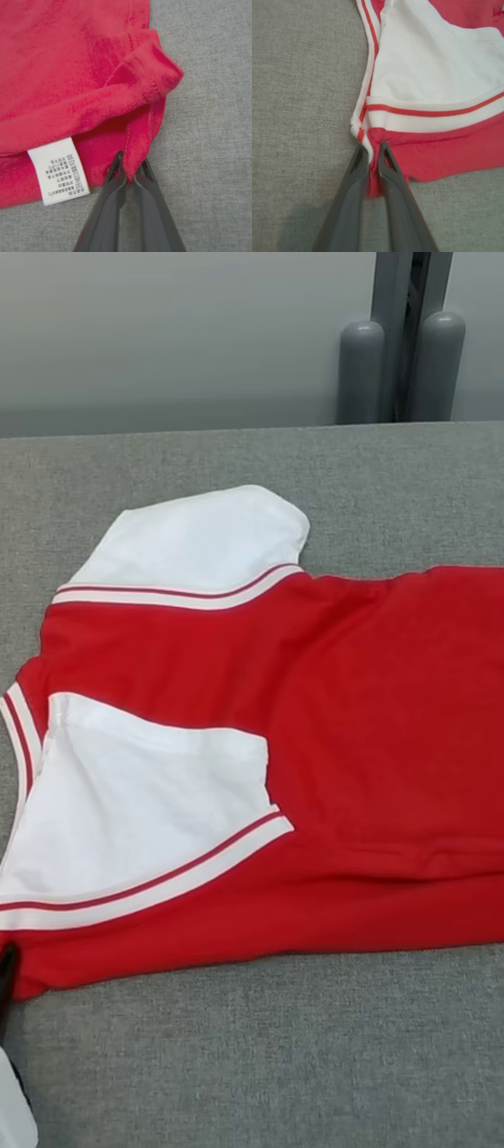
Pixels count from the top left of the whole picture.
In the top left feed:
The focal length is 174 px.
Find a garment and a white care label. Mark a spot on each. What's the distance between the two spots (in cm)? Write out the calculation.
Garment: at (25, 87), depth ≈ 12.9 cm
White care label: at (59, 170), depth ≈ 8.6 cm
Difference in the image plane ≈ 6.6 cm
Depth difference = 12.9 − 8.6 = 4.3 cm
Distance = √(difference in the image plane² + depth difference²) = √(6.6² + 4.3²) = 7.9 cm
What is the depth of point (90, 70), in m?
0.121
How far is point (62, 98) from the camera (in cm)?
11.8
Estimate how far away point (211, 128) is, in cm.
9.4
